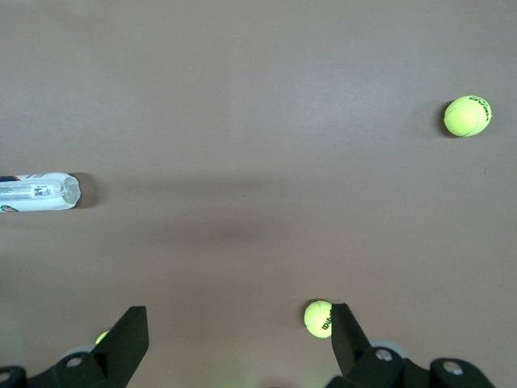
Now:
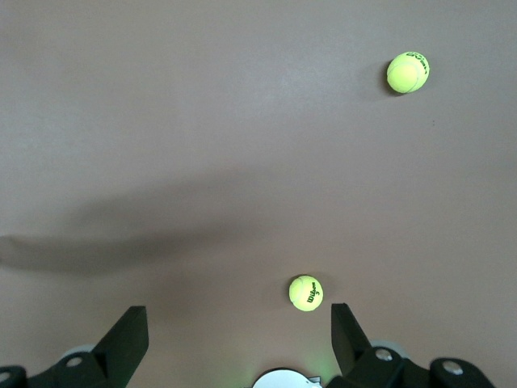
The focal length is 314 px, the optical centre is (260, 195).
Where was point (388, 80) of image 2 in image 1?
[444, 120]
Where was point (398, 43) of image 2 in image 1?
[462, 85]
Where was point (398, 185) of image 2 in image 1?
[436, 228]
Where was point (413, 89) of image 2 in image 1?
[470, 133]
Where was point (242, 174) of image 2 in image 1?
[280, 188]
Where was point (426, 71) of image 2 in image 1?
[487, 118]
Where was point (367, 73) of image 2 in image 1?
[424, 110]
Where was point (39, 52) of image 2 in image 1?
[113, 43]
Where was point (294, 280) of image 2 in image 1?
[311, 304]
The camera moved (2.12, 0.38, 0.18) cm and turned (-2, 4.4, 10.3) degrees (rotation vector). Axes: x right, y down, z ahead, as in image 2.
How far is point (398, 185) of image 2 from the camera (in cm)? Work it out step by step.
Same point in image 1: (436, 228)
Lens distortion: small
Corrected for the turn = (436, 228) rotated by (2, -4.4, -10.3) degrees = (407, 187)
Disparity in x = 407 - 398 = 9 px, too small to triangulate
Depth ~ 62.0 cm
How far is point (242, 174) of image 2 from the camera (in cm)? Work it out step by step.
Same point in image 1: (280, 188)
Lens distortion: small
Corrected for the turn = (280, 188) rotated by (2, -4.4, -10.3) degrees = (253, 176)
Disparity in x = 253 - 242 = 11 px
Pixels from centre = 253 - 260 = -7 px
Depth = (focal length * move right - pixels from centre * move ahead) / disparity = (314 * 2.12 - (-7) * 0.18) / 11 = (665.68 - (-1.26)) / 11 = 666.94 / 11 = 60.6 cm
